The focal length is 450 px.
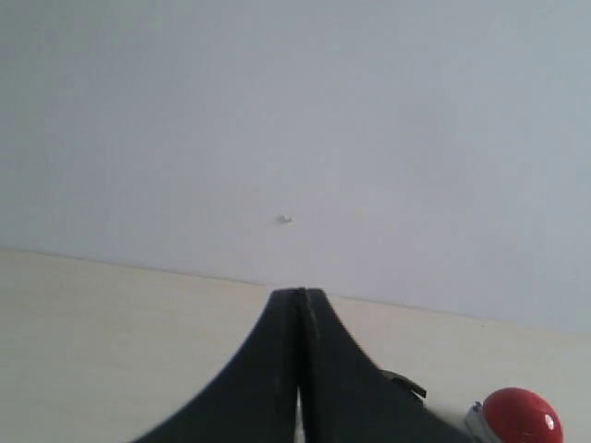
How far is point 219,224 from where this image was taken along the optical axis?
2.250 ft

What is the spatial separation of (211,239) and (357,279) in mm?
251

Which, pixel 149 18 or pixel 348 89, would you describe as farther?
pixel 348 89

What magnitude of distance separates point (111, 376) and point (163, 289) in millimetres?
184

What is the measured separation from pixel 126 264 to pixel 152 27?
1.146 ft

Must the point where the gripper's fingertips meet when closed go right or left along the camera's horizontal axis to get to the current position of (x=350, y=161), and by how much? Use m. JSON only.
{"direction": "right", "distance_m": 0.081}

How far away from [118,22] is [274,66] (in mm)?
195

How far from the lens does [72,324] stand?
0.559 m

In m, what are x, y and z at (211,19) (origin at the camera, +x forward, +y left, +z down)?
(0.561, 0.101, -0.222)

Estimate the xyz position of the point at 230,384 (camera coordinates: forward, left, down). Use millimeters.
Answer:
(74, 10, 30)

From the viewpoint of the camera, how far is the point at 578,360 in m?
0.780

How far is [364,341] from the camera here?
67.3 cm

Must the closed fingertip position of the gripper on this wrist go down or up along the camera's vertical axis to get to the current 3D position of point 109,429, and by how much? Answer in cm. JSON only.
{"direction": "down", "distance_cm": 18.6}

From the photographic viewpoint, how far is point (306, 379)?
3.62 inches

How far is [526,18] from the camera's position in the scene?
0.606 metres

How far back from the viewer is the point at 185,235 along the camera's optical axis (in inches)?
27.09

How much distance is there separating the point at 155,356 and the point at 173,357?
2.0cm

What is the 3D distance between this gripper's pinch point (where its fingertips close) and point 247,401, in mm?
51

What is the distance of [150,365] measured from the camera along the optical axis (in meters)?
0.527

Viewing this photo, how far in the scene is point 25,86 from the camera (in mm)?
574

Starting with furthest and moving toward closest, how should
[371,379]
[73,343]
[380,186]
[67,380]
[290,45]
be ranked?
1. [380,186]
2. [290,45]
3. [73,343]
4. [67,380]
5. [371,379]

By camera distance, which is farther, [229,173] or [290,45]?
[229,173]

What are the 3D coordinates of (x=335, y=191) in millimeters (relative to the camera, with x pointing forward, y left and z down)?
(683, -63, -14)

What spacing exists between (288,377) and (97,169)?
618mm

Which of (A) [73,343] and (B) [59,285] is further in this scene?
(B) [59,285]

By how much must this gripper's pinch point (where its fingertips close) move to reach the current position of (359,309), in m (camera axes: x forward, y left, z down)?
(0.633, -0.107, 0.148)

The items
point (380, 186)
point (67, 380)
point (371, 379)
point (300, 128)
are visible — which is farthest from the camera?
point (380, 186)
